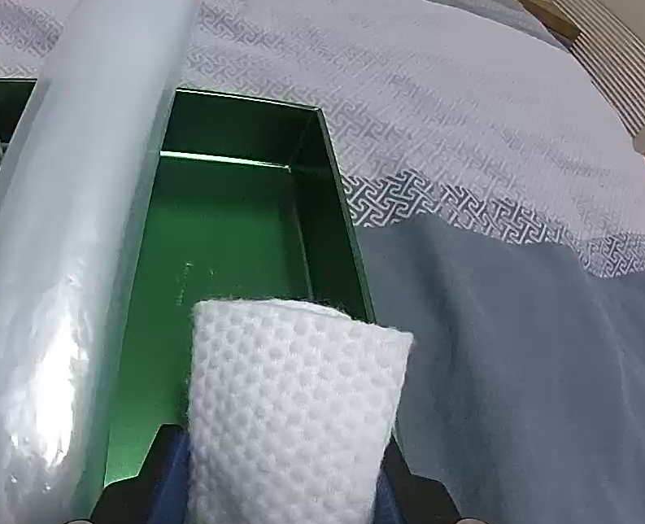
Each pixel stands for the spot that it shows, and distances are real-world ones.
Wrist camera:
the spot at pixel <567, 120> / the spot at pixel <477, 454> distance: 36.3 cm.
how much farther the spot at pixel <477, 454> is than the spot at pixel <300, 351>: 7.7 cm.
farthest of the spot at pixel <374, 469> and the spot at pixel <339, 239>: The spot at pixel <339, 239>.
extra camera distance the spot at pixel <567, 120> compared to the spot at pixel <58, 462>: 32.0 cm.
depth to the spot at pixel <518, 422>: 19.0 cm.
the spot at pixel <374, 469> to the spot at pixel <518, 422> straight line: 12.1 cm.
